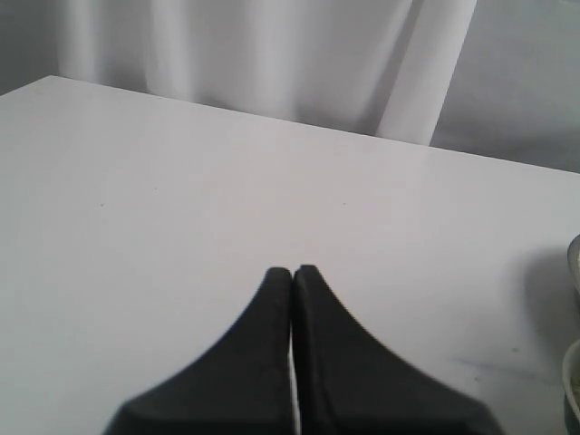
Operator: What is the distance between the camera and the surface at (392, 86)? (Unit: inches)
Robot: About 25.2in
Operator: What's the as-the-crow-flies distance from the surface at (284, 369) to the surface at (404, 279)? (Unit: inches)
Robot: About 13.8in
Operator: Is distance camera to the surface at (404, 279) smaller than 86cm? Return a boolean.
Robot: True
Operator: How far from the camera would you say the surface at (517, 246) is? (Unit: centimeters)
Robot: About 46.5cm
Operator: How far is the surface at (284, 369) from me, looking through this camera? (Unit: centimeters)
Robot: About 7.0cm
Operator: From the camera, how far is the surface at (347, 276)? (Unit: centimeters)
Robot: About 39.7cm
